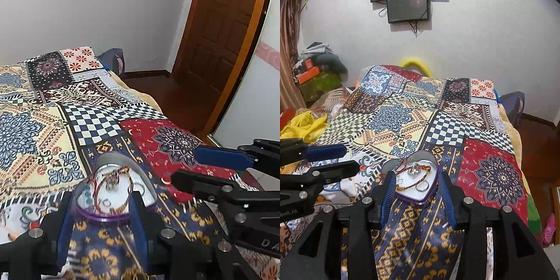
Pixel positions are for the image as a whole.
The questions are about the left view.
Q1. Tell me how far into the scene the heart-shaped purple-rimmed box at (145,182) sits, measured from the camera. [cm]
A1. 24

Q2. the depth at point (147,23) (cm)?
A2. 157

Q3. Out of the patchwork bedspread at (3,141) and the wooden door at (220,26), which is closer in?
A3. patchwork bedspread

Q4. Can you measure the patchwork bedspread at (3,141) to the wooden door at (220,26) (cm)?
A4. 192

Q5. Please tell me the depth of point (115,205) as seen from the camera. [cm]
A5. 22

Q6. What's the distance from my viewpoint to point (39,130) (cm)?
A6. 28

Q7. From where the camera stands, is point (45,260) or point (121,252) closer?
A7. point (45,260)

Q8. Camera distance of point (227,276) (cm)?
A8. 5

